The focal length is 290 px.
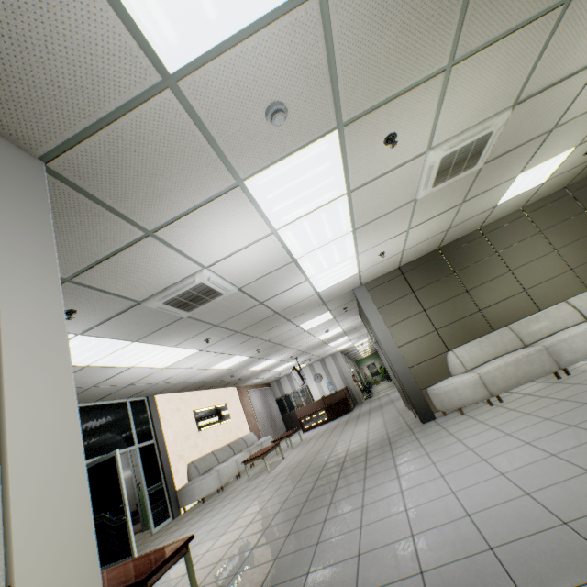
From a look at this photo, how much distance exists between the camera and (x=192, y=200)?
2.64 m

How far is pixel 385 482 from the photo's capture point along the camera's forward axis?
391cm

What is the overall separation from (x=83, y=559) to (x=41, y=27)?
89.8 inches

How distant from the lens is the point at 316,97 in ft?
7.29

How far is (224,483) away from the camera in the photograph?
8.79 m

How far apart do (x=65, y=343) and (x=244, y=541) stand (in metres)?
4.12

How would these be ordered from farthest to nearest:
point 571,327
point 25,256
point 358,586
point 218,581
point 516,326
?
point 516,326
point 571,327
point 218,581
point 358,586
point 25,256

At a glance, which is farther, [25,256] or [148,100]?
[148,100]

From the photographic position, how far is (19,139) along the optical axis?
1.71 metres

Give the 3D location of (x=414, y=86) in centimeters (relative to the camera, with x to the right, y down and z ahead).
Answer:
(103, -176, 250)

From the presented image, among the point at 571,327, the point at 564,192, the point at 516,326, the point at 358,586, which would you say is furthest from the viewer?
the point at 564,192

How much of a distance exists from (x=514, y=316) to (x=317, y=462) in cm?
542

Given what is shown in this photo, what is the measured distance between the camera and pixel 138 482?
8227 millimetres

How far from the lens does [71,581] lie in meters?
1.05

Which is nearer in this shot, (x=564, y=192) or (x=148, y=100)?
(x=148, y=100)

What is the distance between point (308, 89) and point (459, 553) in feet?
11.4

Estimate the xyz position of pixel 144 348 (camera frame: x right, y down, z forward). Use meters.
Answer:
(-2.70, 0.99, 5.32)

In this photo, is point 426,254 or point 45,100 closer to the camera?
point 45,100

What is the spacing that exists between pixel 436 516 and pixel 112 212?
3.87 meters

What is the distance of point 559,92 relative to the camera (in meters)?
3.37

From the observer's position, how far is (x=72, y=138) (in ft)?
5.99

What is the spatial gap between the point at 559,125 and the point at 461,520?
505 cm

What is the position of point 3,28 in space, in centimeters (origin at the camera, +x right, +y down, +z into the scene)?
(-130, -118, 131)
